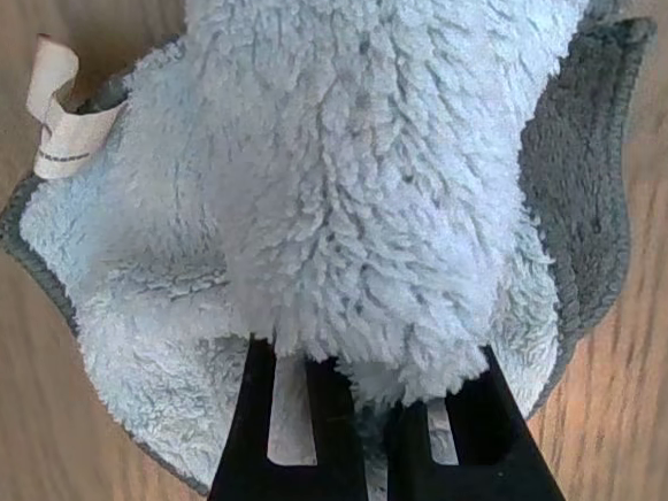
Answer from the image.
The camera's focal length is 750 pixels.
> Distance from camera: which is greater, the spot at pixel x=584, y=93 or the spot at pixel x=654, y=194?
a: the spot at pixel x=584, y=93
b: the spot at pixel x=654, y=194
b: the spot at pixel x=654, y=194
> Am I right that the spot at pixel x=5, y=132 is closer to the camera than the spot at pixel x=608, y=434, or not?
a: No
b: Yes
b: Yes
